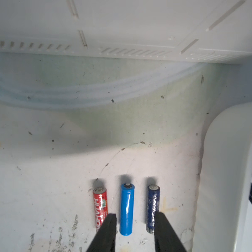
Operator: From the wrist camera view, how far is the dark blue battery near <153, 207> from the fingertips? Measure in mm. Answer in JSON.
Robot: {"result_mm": 59}
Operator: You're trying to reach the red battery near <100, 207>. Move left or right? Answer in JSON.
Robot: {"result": "left"}
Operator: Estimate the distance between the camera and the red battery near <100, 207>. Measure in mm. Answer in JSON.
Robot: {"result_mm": 137}
